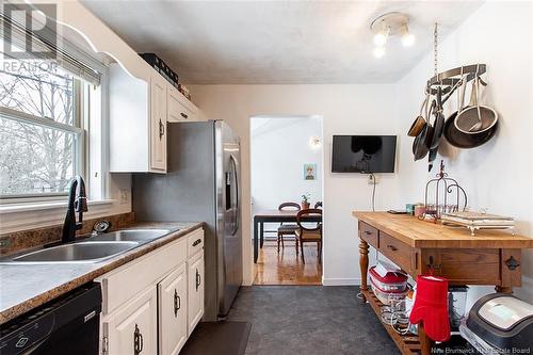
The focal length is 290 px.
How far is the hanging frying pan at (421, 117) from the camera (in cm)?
235.4
